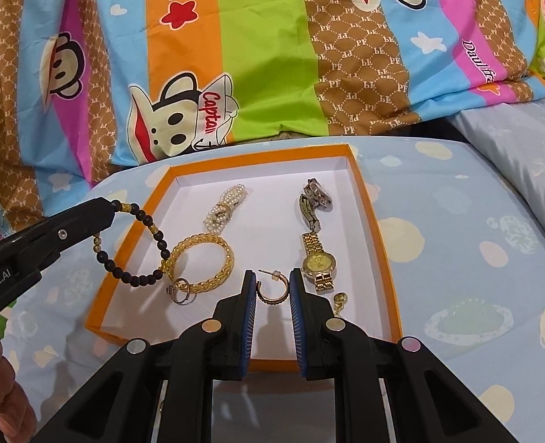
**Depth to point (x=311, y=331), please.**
8 centimetres

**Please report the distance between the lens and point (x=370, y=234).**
17 centimetres

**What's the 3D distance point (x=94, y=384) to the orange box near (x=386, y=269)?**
15 centimetres

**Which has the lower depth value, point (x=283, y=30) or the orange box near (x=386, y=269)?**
the orange box near (x=386, y=269)

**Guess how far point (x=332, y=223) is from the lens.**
20 centimetres

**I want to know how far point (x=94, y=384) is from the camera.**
4 centimetres

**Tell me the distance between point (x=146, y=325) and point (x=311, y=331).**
15 centimetres

